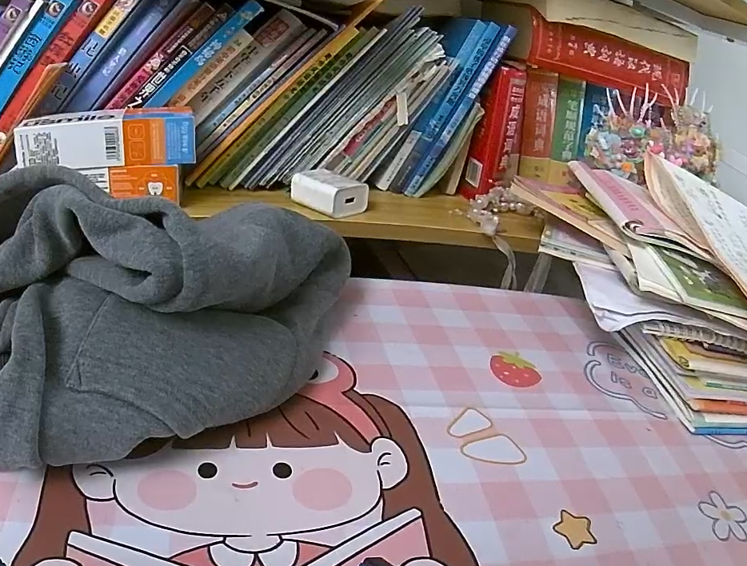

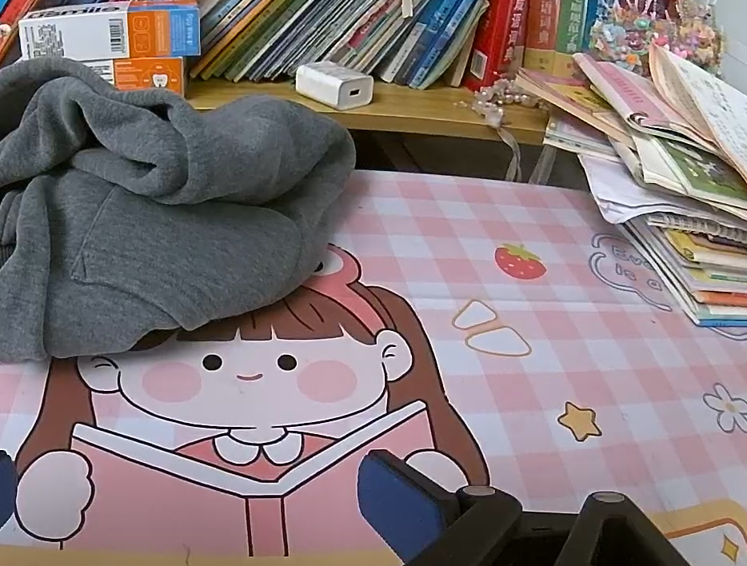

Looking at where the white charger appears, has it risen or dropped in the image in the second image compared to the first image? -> Risen
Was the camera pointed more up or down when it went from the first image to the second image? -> Down
